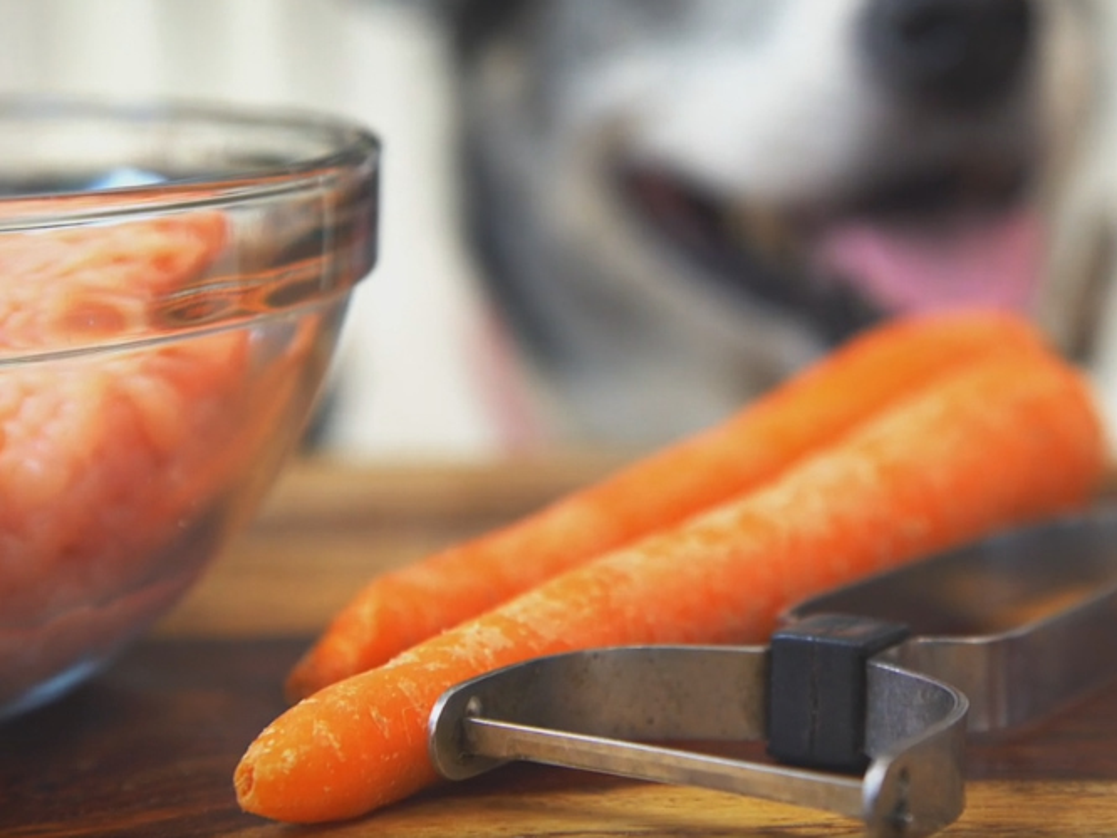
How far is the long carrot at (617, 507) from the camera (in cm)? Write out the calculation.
Edges: (290, 673), (1019, 318)
Actual size: about 10.9 cm
Size in the image = sqrt((1019 - 290)^2 + (673 - 318)^2) = 811 px
Focal length: about 4030 px
Distance = focal length * actual size / size in the image = 4030 * 10.9 / 811 = 54.2 cm
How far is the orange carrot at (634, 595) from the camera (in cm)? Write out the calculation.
Edges: (233, 776), (1094, 404)
Actual size: about 11.8 cm
Size in the image = sqrt((1094 - 233)^2 + (776 - 404)^2) = 938 px
Distance = focal length * actual size / size in the image = 4030 * 11.8 / 938 = 50.7 cm
